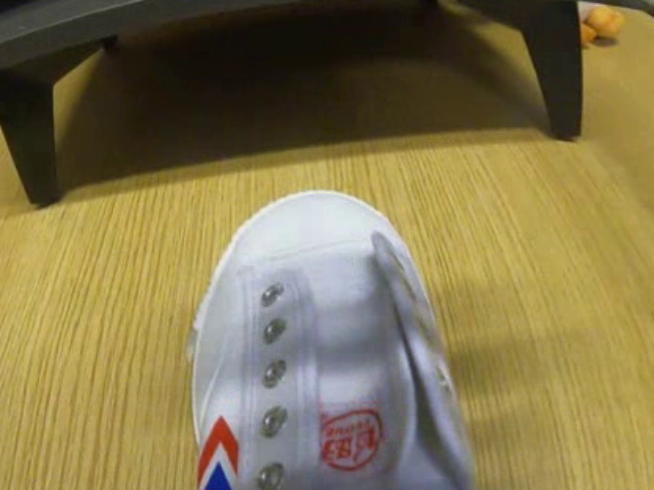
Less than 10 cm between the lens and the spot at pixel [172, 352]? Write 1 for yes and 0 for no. 1
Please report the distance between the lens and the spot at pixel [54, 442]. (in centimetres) Roughly 5.7 cm from the viewpoint.
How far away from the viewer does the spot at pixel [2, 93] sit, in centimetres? The camera is 7.4 cm from the spot at pixel [2, 93].
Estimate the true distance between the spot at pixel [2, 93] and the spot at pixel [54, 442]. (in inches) Just about 2.6 in.
